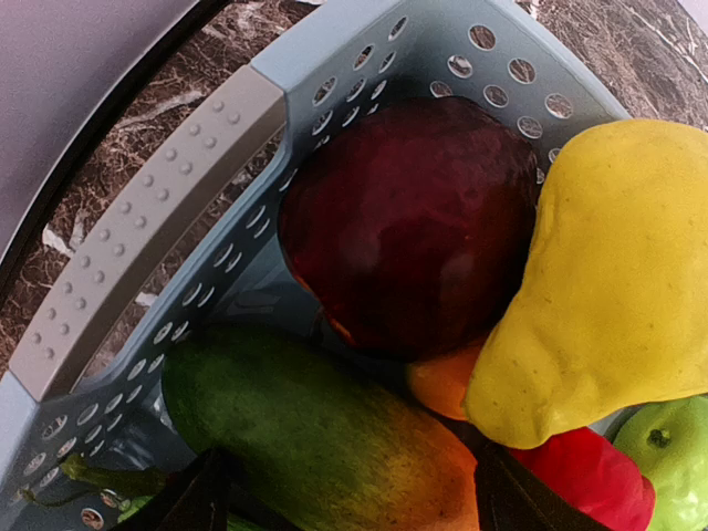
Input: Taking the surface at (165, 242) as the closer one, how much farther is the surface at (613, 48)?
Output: Relative to the surface at (165, 242), the surface at (613, 48) is further back by 4.7 inches.
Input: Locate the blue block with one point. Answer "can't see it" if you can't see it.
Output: can't see it
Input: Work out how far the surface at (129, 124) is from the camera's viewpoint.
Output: From where the picture was taken, the surface at (129, 124) is about 5.5 inches away.
